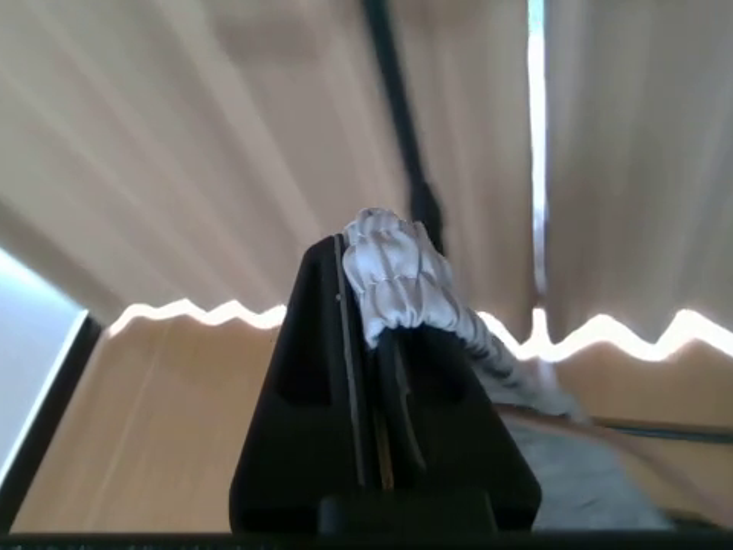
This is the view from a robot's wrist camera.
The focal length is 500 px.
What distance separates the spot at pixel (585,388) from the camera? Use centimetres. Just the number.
113.3
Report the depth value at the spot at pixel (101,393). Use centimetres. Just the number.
150.5
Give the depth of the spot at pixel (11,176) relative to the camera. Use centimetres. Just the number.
103.3
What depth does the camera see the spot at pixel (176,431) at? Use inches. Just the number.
53.7
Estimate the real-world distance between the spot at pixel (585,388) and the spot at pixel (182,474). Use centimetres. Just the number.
100.6
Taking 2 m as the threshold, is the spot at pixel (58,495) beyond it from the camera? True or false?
False
